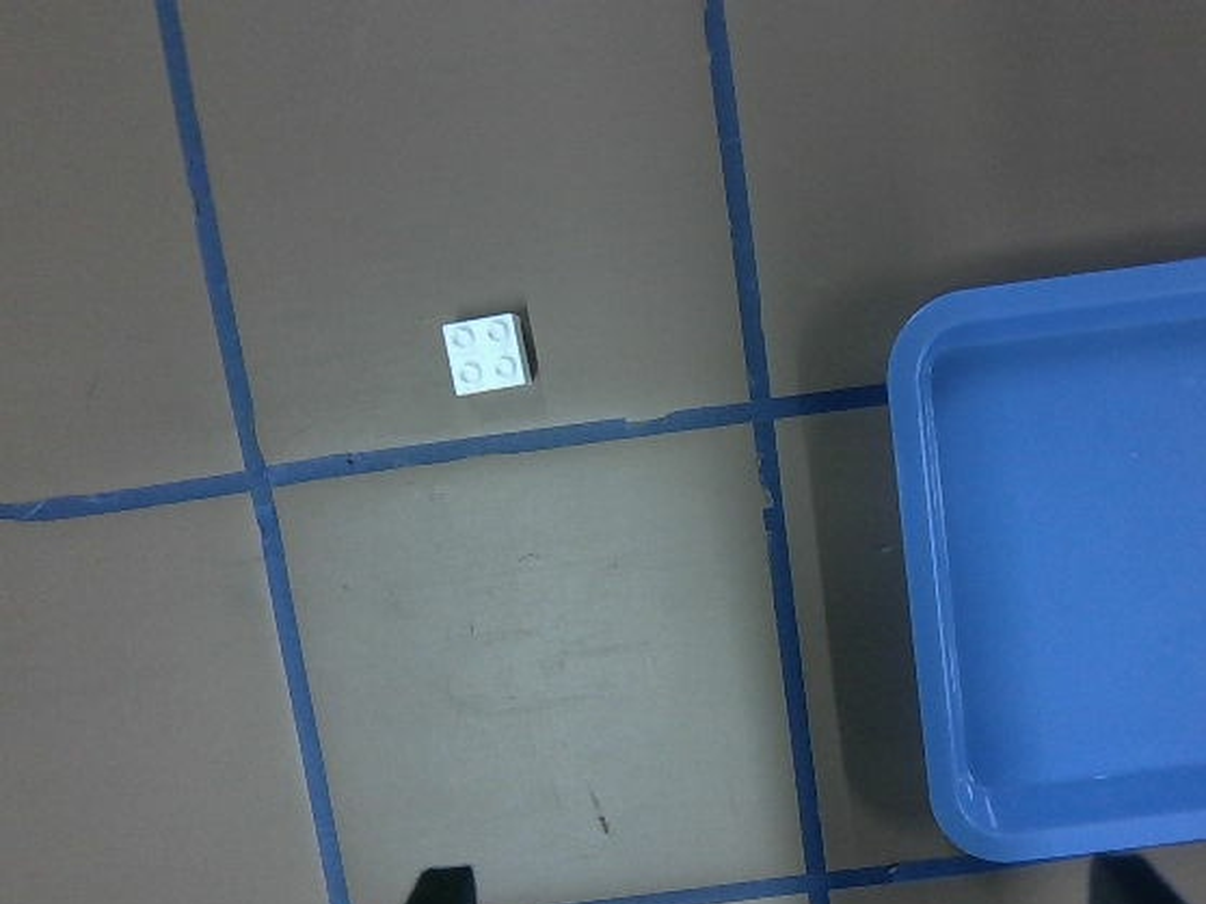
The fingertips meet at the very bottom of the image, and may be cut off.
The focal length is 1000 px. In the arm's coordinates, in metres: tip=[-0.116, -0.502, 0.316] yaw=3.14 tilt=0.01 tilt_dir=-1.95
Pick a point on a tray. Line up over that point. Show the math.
Tray: pixel (1140, 453)
Going straight down, the gripper lands at: (726, 572)
Gap right in the image ≈ 0.195 m
Gap up in the image ≈ 0.052 m
Image right, in the arm's axes = (cos(yaw), sin(yaw)) = (cos(3.14), sin(3.14)) = (-1.000, 0.002)
Image up, in the arm's axes = (-sin(yaw), cos(yaw)) = (-0.002, -1.000)
Move = gap right × image right + gap up × image up = 0.195 × (-1.000, 0.002) + 0.052 × (-0.002, -1.000) = (-0.195, -0.052) m
Target = tip + move = (-0.116, -0.502) + (-0.195, -0.052) = (-0.311, -0.554) m
Length of the move = √((-0.195)² + (-0.052)²) = 0.202 m
Lined up already (within 0.02 m)? 0.202 ≥ 0.02, so no
